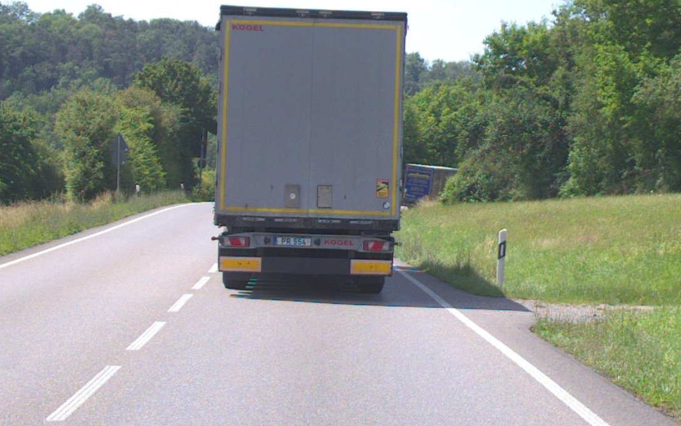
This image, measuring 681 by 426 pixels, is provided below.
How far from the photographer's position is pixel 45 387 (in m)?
16.2

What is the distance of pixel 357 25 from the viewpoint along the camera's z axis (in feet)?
100

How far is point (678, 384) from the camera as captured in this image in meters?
16.8

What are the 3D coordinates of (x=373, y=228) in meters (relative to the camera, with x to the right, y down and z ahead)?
(0.45, 0.20, 28.62)

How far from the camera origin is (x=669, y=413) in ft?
50.4

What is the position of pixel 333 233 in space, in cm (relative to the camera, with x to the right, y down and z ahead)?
(-10, 30, 3207)

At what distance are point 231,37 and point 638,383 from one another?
11957mm

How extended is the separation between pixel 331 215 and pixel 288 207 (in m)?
0.58

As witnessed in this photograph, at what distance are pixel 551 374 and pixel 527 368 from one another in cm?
52

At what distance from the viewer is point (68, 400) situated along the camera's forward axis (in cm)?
1520

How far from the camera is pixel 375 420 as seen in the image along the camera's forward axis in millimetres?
14338

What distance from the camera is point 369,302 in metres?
29.1

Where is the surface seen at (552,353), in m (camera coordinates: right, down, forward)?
(2.04, 1.35, 20.67)

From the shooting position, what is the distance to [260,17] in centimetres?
2850

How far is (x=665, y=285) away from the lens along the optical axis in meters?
32.1
